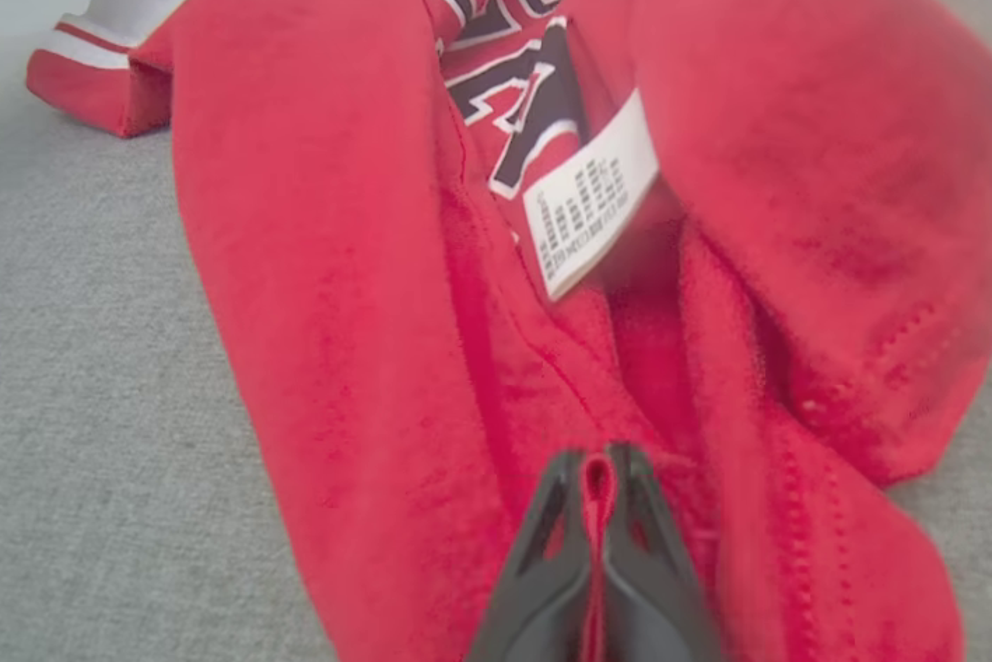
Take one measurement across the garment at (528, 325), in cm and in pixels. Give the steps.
Real span ~ 13.3 cm
Endpoints: (206, 289), (982, 377)
Span in pixels = sqrt((982 - 206)**2 + (377 - 289)**2) = 781 px
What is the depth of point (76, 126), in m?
0.23
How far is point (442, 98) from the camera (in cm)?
15.9
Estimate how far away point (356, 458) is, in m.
0.11
